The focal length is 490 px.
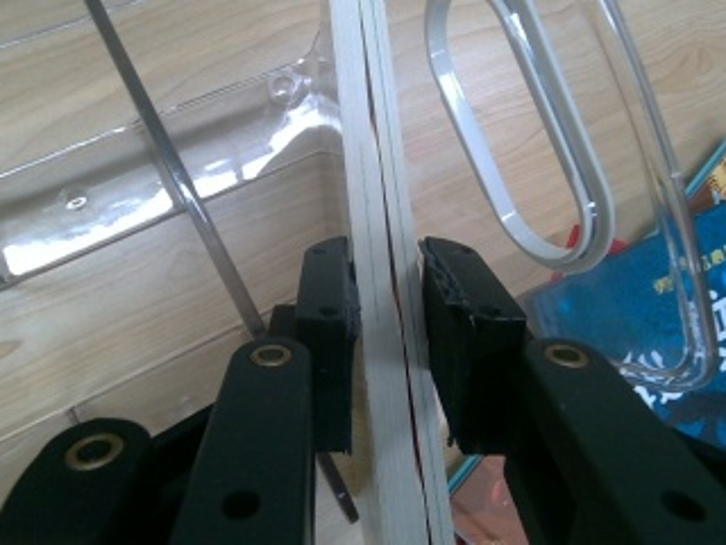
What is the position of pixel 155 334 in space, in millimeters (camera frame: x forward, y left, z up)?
(208, 90, -27)

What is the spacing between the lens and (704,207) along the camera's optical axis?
0.865 feet

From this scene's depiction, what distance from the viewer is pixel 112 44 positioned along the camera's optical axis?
8.05 inches

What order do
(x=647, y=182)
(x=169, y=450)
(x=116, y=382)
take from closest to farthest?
(x=169, y=450)
(x=116, y=382)
(x=647, y=182)

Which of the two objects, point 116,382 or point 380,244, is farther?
point 116,382

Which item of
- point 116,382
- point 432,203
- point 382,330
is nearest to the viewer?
point 382,330

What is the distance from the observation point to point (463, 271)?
0.306ft

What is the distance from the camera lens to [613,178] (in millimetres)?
275

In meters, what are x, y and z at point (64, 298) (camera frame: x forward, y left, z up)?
(0.199, 0.125, -0.011)

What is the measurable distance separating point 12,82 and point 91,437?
0.201 m

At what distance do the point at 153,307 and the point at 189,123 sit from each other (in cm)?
8.2

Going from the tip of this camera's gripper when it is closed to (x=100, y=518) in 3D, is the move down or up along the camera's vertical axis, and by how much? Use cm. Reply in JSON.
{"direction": "down", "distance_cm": 2.3}

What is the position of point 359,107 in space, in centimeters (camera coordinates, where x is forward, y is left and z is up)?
(10.6, 0.1, 3.5)

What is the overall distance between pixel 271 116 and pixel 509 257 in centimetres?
13.6

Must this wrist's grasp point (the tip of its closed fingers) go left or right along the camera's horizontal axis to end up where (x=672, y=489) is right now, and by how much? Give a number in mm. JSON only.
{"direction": "right", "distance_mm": 27}

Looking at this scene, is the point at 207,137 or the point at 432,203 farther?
the point at 432,203

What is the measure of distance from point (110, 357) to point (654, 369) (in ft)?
0.825

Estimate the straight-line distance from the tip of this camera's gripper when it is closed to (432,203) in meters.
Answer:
0.140

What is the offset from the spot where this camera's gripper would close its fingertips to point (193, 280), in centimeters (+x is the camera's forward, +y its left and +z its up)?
(10.1, 7.8, -0.2)

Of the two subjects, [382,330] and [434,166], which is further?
[434,166]

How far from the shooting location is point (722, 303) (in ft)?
0.840

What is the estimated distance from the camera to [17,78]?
195 mm

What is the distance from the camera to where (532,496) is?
71mm

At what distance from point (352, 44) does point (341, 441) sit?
0.083 metres

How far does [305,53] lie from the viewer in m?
0.228

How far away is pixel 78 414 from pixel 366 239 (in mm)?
169

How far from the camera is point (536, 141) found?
0.261 meters
